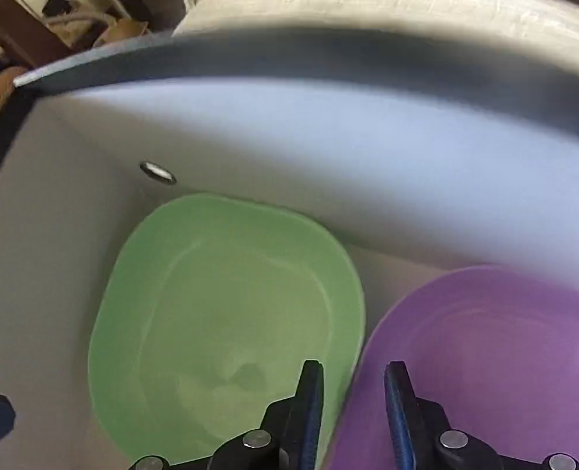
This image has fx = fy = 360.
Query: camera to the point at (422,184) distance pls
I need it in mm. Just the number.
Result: 82
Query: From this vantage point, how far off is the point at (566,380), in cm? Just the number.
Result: 9.5
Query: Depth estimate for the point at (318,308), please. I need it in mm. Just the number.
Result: 136
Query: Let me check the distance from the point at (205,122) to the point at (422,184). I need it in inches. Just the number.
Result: 2.4
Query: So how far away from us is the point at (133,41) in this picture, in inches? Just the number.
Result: 3.1
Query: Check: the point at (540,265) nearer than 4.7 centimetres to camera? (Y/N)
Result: N
